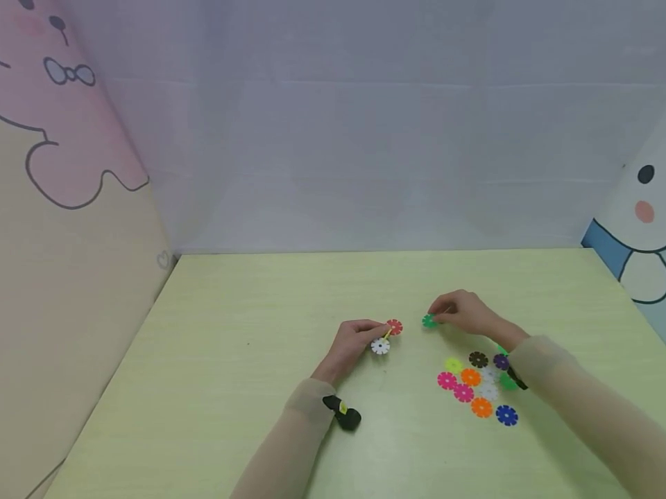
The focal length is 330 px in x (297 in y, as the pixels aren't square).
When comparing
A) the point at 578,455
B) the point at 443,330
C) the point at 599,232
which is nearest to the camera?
the point at 578,455

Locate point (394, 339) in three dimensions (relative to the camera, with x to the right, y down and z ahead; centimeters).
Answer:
(11.8, 19.2, 62.5)

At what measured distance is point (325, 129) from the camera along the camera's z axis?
23.27 inches

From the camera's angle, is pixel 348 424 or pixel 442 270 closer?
pixel 348 424

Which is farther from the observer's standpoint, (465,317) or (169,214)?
(169,214)

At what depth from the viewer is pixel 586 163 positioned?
0.64 meters

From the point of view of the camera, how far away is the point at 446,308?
0.58m

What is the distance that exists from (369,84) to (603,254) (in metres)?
0.64

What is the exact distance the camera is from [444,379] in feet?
1.81

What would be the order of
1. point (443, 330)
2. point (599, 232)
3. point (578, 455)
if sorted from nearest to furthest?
1. point (578, 455)
2. point (443, 330)
3. point (599, 232)

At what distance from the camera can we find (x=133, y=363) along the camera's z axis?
0.64 m

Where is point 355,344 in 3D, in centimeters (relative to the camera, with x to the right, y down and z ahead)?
(3.7, 17.4, 54.3)

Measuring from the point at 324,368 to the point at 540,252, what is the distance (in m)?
0.58

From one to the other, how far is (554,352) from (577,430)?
9.9cm

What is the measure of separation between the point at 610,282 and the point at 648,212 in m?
0.17

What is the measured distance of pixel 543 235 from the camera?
73.1 centimetres

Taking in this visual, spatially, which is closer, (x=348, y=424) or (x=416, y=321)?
(x=348, y=424)

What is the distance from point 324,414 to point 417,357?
20.3 cm

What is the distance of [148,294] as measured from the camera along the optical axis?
2.337 ft

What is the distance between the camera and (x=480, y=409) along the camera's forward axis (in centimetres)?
51.0

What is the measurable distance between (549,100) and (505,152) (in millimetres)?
119

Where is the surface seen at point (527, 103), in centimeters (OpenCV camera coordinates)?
(35.9, -29.8, 58.6)

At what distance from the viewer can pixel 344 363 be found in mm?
529
